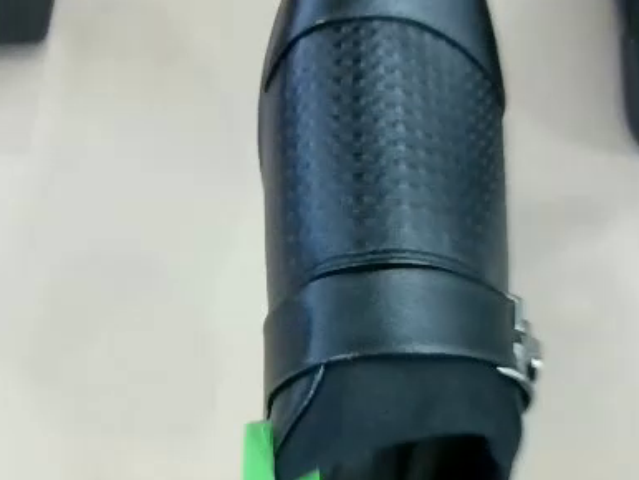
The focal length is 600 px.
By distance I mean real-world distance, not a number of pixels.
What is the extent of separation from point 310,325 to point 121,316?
27.9 cm

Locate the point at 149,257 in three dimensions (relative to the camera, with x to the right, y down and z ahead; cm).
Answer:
(-10.7, 1.0, 37.0)

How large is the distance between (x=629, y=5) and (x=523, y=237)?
150mm

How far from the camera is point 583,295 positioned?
0.330m

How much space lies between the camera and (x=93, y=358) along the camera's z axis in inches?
14.81

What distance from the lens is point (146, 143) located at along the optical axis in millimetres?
370

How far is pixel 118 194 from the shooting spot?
0.373 m

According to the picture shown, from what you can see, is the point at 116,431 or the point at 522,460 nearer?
the point at 522,460

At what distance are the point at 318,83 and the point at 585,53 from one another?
258 millimetres

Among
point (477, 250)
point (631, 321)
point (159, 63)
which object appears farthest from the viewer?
point (159, 63)

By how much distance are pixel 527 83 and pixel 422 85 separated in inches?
8.93

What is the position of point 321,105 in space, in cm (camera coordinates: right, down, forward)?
(0.1, -3.2, 14.1)

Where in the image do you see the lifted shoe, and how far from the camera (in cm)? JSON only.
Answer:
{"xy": [388, 161], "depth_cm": 13.4}

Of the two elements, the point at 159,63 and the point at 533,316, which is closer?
the point at 533,316

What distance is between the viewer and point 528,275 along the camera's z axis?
1.102 ft

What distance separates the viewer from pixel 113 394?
0.374m

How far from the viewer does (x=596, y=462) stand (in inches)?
12.85

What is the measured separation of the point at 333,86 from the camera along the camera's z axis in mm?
141
